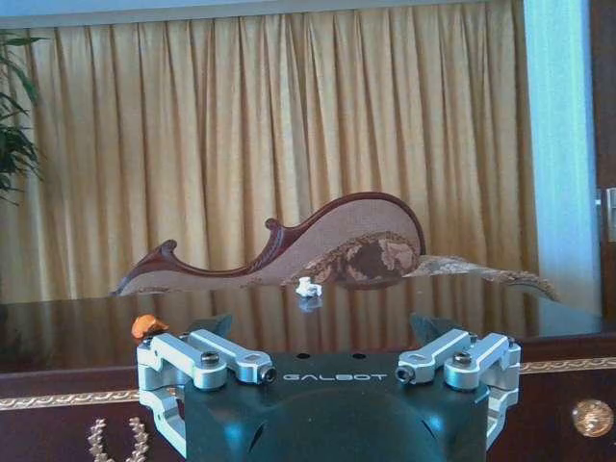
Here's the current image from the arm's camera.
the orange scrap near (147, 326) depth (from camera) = 0.52 metres.
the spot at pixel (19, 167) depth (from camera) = 2.21 metres.
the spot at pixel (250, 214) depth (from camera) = 2.57 metres.
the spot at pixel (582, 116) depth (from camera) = 1.76 metres.
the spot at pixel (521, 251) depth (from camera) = 2.61 metres.
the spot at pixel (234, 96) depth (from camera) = 2.54 metres.
